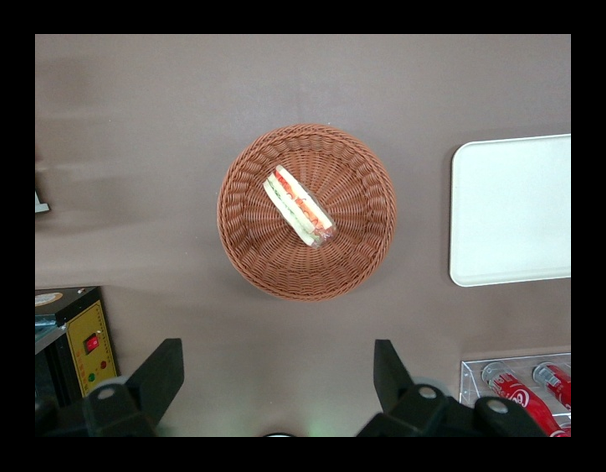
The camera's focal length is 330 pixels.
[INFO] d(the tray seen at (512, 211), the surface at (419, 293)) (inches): 9
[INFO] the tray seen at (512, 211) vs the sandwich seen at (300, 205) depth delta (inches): 4
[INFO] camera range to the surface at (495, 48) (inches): 21
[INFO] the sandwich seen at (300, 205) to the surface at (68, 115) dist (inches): 16
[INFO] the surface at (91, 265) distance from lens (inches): 24
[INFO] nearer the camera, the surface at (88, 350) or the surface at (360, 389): surface at (88, 350)
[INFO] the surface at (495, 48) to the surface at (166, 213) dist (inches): 24
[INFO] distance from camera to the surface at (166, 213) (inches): 23
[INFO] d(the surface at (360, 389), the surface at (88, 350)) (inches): 20
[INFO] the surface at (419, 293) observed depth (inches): 25
